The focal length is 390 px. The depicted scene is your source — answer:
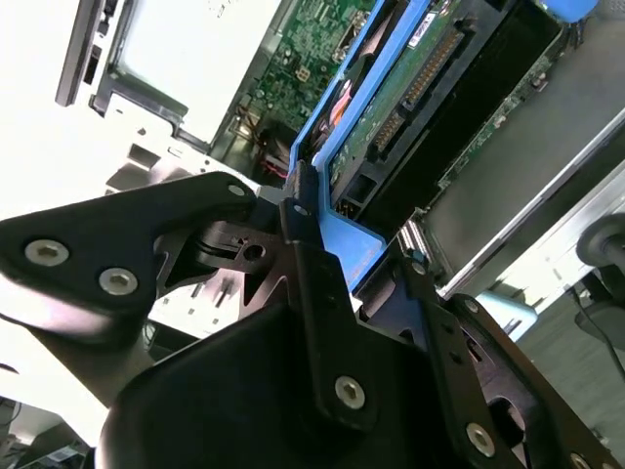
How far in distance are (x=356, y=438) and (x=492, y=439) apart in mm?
28

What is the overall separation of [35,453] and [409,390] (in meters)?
2.465

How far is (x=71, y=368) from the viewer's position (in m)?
0.061

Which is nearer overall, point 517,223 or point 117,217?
point 117,217

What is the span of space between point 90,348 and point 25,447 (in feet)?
8.468

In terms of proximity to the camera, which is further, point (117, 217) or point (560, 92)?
point (560, 92)

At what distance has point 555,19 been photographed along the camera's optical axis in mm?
102

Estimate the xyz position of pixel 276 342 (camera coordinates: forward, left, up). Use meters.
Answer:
(0.075, 0.007, -0.021)

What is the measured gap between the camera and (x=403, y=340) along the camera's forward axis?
0.307ft

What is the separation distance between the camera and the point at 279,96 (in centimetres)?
40.2

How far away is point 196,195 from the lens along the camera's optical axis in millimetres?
97

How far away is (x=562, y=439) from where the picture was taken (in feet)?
0.265

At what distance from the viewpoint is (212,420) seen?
5.7 cm

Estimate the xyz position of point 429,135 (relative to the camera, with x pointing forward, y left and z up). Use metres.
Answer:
(0.122, -0.037, 0.030)

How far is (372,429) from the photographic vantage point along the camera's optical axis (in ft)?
0.221

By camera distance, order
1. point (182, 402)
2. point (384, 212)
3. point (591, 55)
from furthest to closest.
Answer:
point (591, 55)
point (384, 212)
point (182, 402)

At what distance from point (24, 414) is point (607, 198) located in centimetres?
246.4

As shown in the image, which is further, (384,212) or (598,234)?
(598,234)

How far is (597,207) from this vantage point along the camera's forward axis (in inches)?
19.34

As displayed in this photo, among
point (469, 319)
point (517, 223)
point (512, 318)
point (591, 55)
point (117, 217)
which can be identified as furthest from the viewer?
point (512, 318)

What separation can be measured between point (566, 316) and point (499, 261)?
1753 mm

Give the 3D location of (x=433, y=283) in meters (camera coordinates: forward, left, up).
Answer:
(0.123, -0.039, -0.017)

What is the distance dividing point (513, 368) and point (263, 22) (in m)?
0.236
